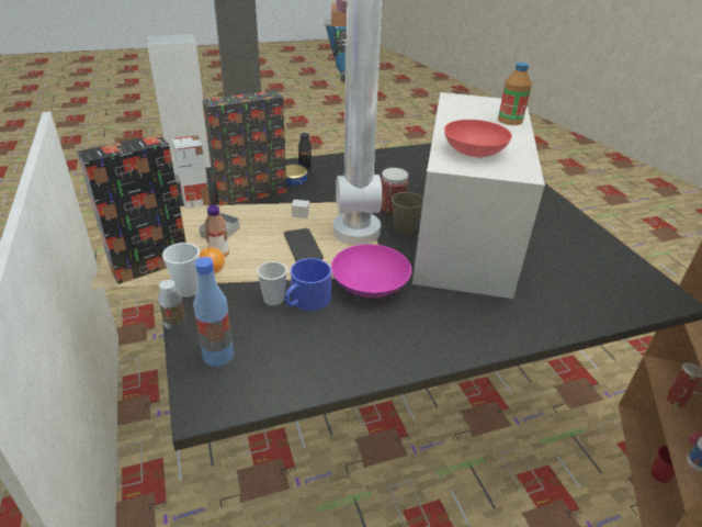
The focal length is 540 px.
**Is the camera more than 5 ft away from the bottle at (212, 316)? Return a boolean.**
False

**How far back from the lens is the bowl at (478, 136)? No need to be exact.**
Approx. 4 ft

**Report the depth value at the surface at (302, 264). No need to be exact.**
Approx. 4 ft

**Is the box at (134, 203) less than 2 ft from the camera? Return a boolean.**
False

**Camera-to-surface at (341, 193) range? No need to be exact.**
Approx. 4 ft

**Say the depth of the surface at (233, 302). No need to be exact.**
Approx. 4 ft

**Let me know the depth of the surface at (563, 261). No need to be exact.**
Approx. 5 ft

